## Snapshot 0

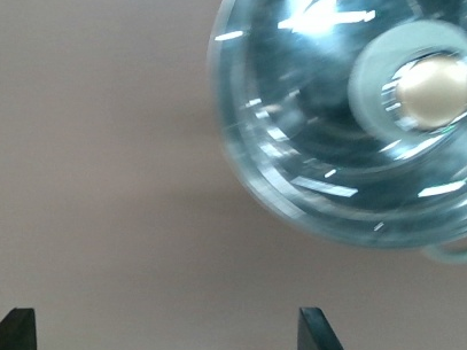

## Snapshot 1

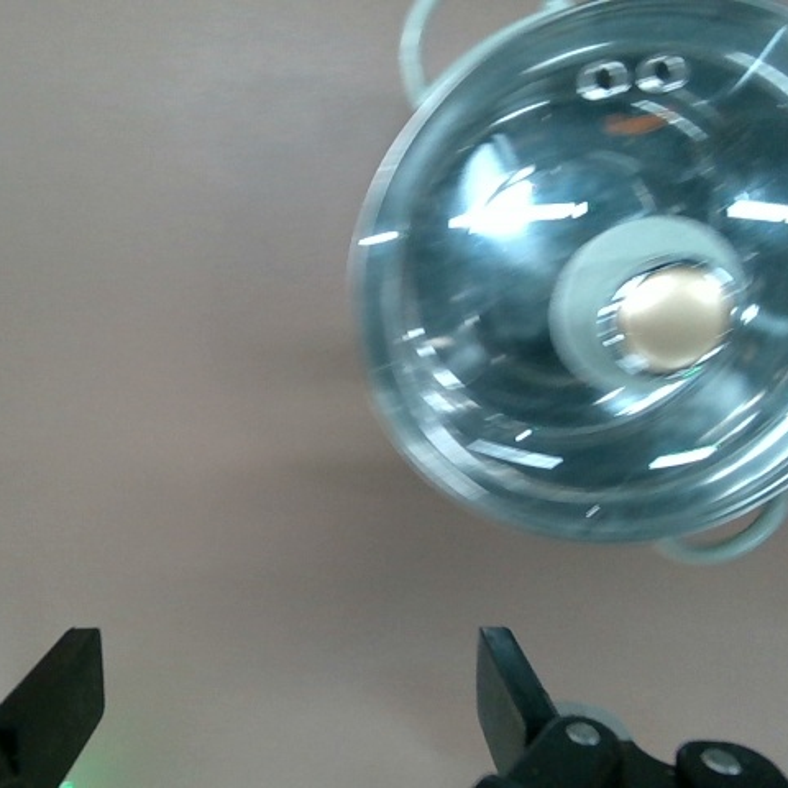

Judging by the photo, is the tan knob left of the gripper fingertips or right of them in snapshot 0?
right

